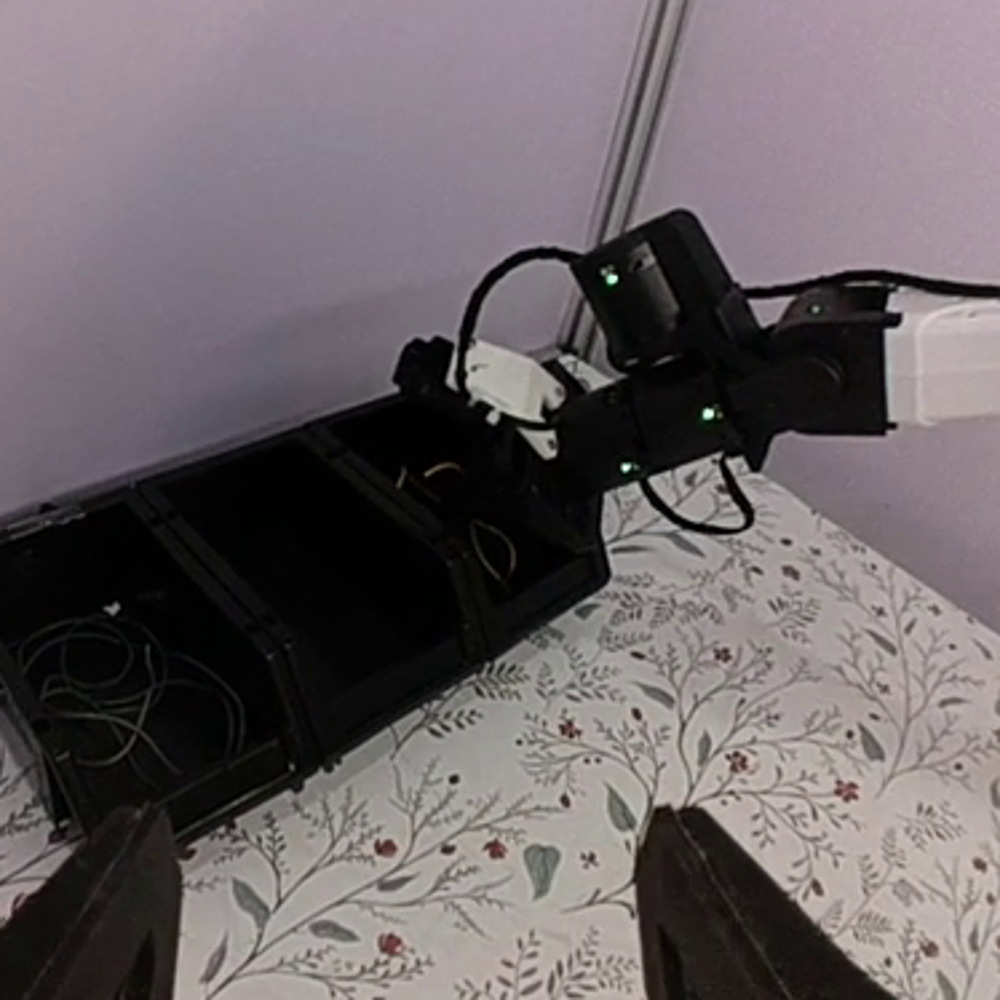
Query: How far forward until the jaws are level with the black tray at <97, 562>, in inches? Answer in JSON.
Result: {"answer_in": 13.0}
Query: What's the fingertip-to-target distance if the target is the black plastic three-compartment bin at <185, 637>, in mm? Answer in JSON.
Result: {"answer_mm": 414}
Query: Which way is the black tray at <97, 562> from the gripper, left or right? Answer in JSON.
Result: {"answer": "left"}
